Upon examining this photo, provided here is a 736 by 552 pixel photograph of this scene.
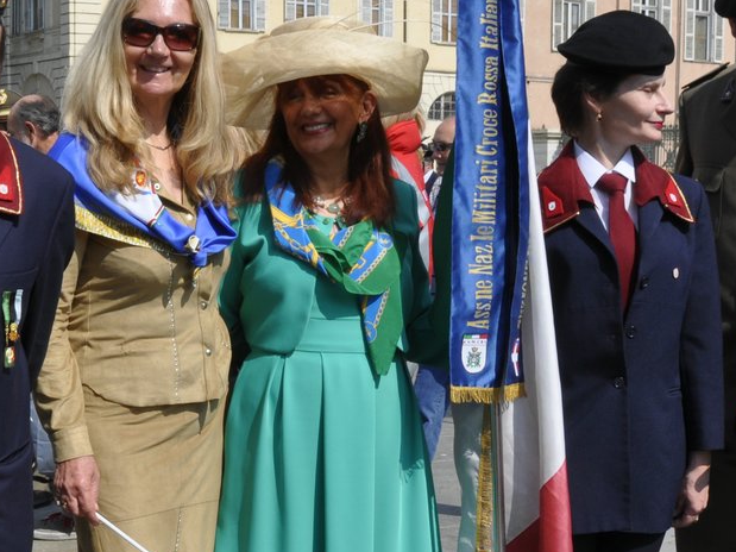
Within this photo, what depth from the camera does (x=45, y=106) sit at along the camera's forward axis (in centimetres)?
809

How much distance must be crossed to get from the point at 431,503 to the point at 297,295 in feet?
2.19

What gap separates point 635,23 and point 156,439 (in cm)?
161

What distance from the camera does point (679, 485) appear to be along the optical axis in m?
4.15

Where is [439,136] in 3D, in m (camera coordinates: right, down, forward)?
(0.54, -1.09, 12.37)

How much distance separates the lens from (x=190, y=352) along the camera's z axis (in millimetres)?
3785

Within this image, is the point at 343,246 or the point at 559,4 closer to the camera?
the point at 343,246

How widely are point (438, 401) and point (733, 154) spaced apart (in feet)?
5.16

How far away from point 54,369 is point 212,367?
0.42 meters

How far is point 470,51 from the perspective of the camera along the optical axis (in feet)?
12.5

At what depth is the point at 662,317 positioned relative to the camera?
13.4 feet

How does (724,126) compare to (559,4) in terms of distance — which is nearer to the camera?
(724,126)

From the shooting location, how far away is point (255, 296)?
3927 mm

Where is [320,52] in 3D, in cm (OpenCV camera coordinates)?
(-12, -55, 390)

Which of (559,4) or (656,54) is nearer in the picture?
(656,54)

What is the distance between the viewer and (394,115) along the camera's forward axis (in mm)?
4200

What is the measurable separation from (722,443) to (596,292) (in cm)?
54

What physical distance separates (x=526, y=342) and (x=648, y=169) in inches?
22.8

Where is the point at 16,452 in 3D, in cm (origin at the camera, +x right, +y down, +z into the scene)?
(-80, 40, 343)

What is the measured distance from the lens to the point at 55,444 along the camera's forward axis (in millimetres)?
3613

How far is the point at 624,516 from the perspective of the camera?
13.2 feet
